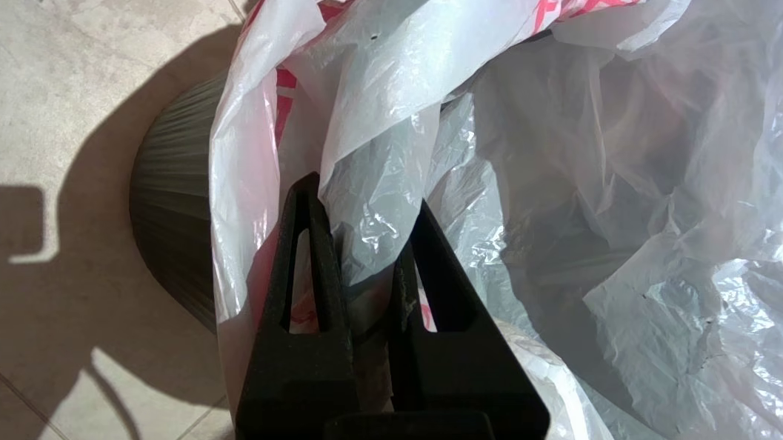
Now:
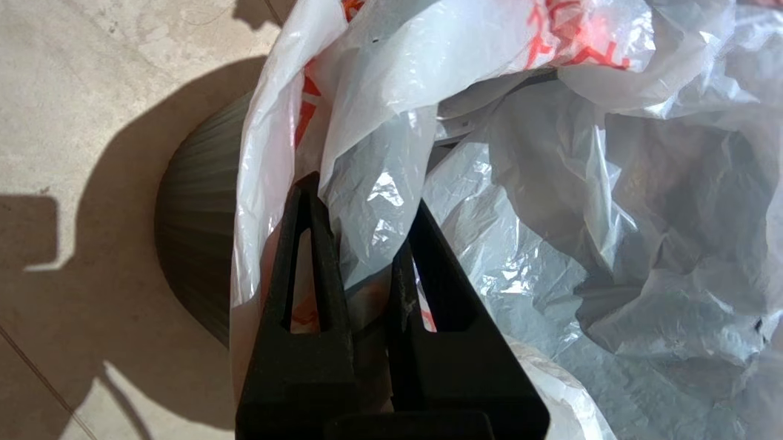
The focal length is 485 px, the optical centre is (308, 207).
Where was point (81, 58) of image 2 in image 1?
[9, 30]
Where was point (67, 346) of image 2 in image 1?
[13, 331]
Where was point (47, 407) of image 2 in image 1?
out of view
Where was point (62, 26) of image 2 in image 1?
out of view
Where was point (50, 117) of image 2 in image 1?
out of view
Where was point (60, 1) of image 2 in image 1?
out of view
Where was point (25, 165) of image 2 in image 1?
out of view
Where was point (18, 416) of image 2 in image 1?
out of view
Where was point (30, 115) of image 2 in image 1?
out of view
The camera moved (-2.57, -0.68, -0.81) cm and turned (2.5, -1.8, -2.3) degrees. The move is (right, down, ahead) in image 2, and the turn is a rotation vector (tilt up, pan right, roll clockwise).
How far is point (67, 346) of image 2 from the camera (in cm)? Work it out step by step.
In image 1: (13, 331)
Lens distortion: small
Without the rotation = (13, 331) rotated by (-2.5, 1.8, 2.3) degrees = (25, 340)
Parallax in x = 25 - 67 = -42 px
Pixels from centre = 25 - 308 = -283 px
Depth = (focal length * move right - pixels from centre * move ahead) / parallax = (485 * (-2.57) - (-283) * (-0.81)) / (-42) = (-1246.45 - 229.23) / (-42) = -1475.68 / (-42) = 35.1 cm
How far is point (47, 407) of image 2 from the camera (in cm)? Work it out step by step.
In image 1: out of view, so can't triangulate
Depth by eye ~ 34.2 cm
